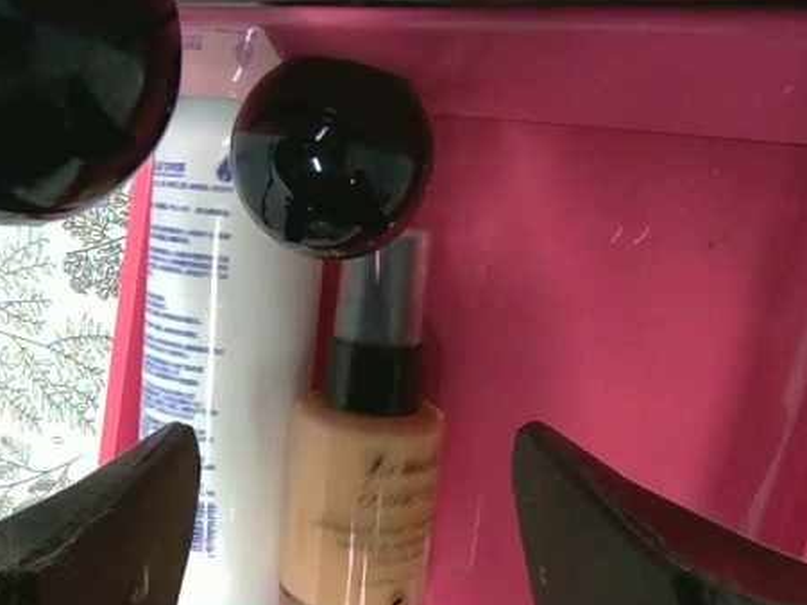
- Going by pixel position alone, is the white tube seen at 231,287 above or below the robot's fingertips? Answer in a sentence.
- In the photo, the white tube seen at 231,287 is above the robot's fingertips.
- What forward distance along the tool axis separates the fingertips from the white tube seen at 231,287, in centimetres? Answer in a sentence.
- The approach-axis offset between the TCP and the white tube seen at 231,287 is 4.2 cm.
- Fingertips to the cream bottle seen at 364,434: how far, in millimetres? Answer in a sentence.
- The gap from the gripper tips to the cream bottle seen at 364,434 is around 23 mm.
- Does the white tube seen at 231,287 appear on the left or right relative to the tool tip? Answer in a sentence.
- For alignment with the white tube seen at 231,287, the direction of travel is left.
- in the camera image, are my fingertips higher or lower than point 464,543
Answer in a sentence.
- In the camera image, the fingertips appear higher than point 464,543.
